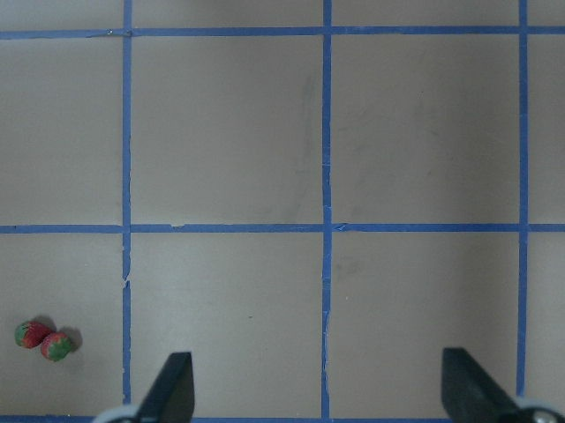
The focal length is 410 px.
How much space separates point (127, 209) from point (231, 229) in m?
0.128

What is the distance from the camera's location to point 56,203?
49.4 centimetres

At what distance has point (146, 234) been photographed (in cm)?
49.4

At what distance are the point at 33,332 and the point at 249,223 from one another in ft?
0.928

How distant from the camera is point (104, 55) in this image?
1.610 feet

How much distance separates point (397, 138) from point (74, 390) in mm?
497

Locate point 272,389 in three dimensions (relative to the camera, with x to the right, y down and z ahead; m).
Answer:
(-0.014, 0.213, 0.496)

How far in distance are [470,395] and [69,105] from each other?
51.9cm

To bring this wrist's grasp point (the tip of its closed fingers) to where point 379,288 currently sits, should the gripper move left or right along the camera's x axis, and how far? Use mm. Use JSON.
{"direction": "right", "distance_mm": 102}

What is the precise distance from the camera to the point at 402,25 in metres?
0.486

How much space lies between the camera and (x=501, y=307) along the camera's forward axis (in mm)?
491

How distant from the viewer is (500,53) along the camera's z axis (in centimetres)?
48.5

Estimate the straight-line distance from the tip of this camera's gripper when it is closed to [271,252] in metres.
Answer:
0.334

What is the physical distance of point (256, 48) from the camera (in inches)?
19.24

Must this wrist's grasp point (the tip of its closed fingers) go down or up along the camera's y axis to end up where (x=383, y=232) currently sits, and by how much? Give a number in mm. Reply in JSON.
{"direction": "up", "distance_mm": 35}

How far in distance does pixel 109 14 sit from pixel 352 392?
542 millimetres

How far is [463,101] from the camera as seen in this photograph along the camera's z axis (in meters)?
0.487

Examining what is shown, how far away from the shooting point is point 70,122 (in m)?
0.493

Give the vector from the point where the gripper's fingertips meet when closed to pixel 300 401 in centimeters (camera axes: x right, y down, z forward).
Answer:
(0.8, 17.1, 33.6)

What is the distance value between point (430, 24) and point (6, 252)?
579 millimetres

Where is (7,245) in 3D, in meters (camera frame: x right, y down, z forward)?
(-0.336, 0.039, 0.496)

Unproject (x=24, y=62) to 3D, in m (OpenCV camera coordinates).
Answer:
(-0.313, -0.183, 0.492)
